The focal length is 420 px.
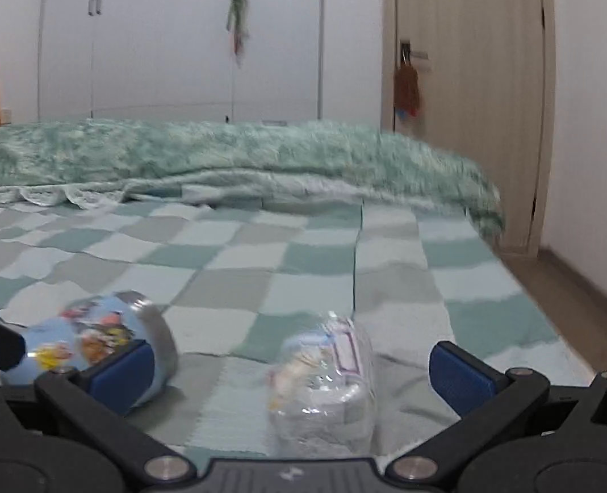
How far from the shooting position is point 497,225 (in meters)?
0.836

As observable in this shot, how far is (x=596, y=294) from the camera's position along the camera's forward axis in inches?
57.74

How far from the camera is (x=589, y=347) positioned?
1.218m

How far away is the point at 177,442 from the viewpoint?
23.8 cm

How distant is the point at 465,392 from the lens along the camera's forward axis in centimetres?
10.4

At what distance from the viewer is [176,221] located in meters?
0.718

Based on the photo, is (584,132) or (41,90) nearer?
(584,132)

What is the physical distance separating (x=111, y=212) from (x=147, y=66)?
61.75 inches

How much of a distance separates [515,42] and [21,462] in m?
2.286

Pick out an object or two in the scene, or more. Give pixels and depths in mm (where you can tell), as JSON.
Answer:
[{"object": "rumpled green quilt", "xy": [201, 158], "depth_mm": 898}, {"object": "blue cup", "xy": [99, 346]}, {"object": "door", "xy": [463, 50], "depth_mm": 1803}, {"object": "glass cup", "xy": [326, 394]}]

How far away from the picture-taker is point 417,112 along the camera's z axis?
1920mm

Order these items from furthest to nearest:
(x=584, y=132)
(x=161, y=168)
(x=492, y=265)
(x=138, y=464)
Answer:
(x=584, y=132), (x=161, y=168), (x=492, y=265), (x=138, y=464)

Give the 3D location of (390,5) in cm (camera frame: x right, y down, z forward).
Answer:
(42.4, -116.3, 177.6)

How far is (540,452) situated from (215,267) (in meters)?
0.503

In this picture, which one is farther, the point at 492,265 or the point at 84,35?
the point at 84,35

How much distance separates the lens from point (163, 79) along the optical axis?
2.000 meters

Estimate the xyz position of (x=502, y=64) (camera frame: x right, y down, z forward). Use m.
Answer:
(0.994, -0.901, 1.794)

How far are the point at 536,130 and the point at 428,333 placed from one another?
1968 mm
